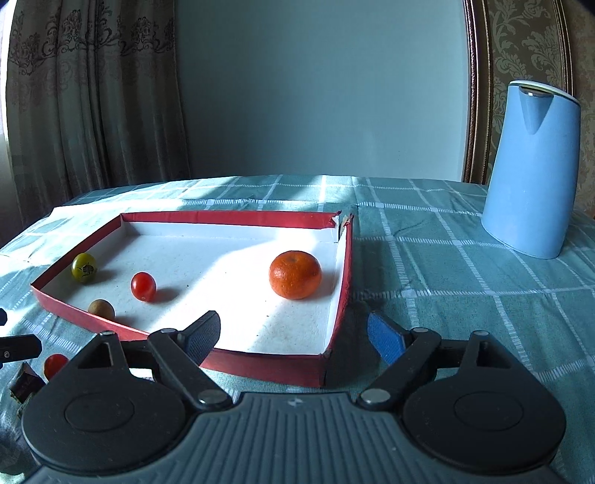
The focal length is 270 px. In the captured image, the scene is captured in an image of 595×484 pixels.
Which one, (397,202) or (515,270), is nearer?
(515,270)

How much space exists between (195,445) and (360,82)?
3.431 feet

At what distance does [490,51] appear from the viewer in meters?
0.525

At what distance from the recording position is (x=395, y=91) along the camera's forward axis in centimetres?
80.9

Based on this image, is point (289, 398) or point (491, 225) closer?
point (289, 398)

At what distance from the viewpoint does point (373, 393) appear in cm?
5.7

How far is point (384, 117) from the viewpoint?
869 millimetres

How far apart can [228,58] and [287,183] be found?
0.849 meters

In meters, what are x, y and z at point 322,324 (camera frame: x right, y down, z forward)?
(0.022, 0.059, 0.208)

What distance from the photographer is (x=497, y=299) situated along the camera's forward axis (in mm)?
207

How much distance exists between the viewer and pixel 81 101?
25.94 inches

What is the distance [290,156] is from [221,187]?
2.032 feet

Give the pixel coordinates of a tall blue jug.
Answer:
(531, 174)

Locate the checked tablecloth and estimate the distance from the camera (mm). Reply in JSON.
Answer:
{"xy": [446, 268], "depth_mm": 262}

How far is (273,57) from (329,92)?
27.1 centimetres

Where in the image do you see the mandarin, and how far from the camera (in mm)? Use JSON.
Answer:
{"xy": [295, 274], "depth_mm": 221}

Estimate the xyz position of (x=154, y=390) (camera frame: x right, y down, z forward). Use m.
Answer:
(-0.033, 0.034, 0.054)

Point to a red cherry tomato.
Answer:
(54, 365)

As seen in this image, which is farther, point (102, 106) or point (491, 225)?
point (102, 106)

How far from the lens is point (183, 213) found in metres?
0.337

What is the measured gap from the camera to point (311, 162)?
41.79 inches
